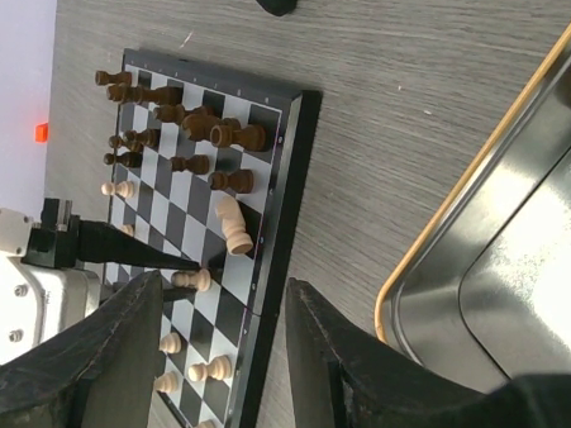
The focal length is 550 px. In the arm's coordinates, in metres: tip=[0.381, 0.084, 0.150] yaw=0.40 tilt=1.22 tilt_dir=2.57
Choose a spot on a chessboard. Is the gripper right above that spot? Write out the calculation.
Chessboard: at (222, 319)
Going straight down, the gripper lands at: (500, 269)
Offset right in the picture ≈ -0.201 m
Offset up in the picture ≈ -0.049 m
Picture right, in the arm's axes = (cos(yaw), sin(yaw)) = (cos(0.40), sin(0.40)) = (0.921, 0.389)
Picture up, in the arm's axes = (-sin(yaw), cos(yaw)) = (-0.389, 0.921)
Move = offset right * picture right + offset up * picture up = -0.201 * (0.921, 0.389) + (-0.049) * (-0.389, 0.921) = (-0.166, -0.123) m
Goal = tip + move = (0.381, 0.084) + (-0.166, -0.123) = (0.215, -0.039) m
Length of the move = sqrt((-0.166)^2 + (-0.123)^2) = 0.207 m
Lined up (within 0.02 m)? 0.207 >= 0.02, so no
